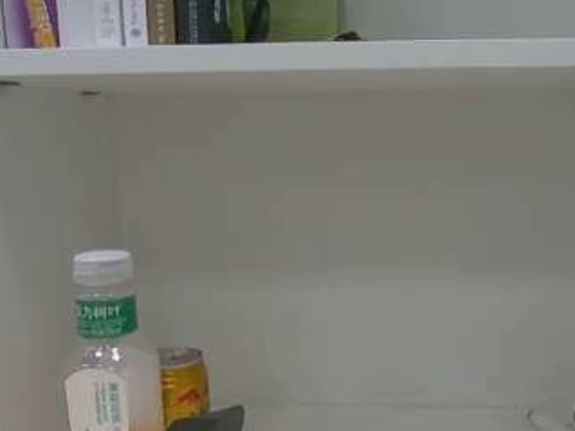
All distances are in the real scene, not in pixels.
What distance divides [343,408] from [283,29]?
383 mm

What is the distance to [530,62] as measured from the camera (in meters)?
0.45

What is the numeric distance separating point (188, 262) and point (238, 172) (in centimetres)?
11.0

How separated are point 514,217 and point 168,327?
380mm

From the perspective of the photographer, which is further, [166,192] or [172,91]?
[166,192]

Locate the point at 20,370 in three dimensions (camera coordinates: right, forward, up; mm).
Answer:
(-209, 583, -124)

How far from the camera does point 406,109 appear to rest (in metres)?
0.70

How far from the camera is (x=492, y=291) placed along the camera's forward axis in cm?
70.4

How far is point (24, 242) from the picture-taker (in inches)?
23.43

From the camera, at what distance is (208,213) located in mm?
749

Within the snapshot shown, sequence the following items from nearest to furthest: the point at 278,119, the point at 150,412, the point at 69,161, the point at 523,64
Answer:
the point at 523,64 → the point at 150,412 → the point at 69,161 → the point at 278,119

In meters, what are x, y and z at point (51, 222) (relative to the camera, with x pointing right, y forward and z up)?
(-0.200, 0.637, -0.007)

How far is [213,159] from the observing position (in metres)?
0.74

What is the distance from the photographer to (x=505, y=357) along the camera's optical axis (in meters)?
0.71

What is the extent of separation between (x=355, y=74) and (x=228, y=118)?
24.6 cm

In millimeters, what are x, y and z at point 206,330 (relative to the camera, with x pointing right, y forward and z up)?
(-85, 764, -123)

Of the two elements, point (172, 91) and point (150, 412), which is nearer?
point (150, 412)

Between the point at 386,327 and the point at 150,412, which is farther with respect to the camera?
the point at 386,327

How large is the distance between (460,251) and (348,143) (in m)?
0.16

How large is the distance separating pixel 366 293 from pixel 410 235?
0.07 meters

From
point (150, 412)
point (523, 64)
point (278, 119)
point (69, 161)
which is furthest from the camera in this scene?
point (278, 119)

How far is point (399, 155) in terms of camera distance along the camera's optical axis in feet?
2.32

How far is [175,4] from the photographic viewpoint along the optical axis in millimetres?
542
